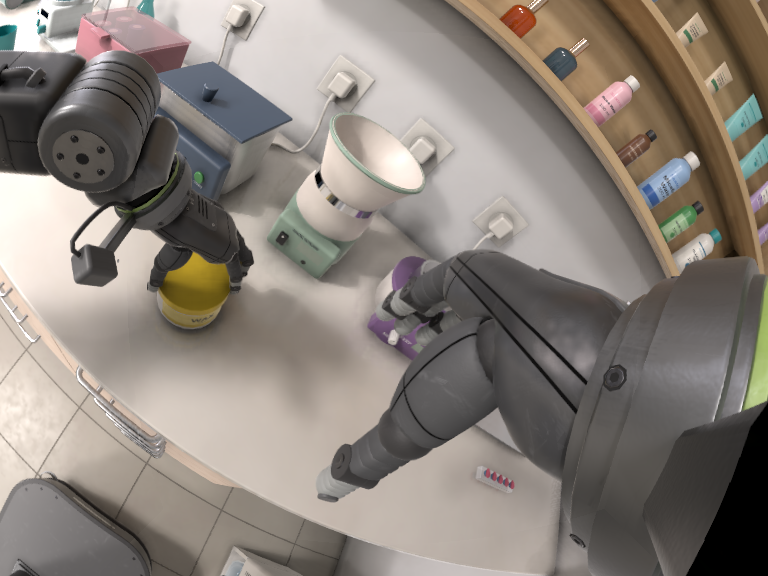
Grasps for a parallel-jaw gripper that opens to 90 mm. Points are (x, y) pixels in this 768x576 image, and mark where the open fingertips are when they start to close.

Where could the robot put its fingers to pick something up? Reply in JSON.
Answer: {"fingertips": [[483, 491], [497, 471]]}

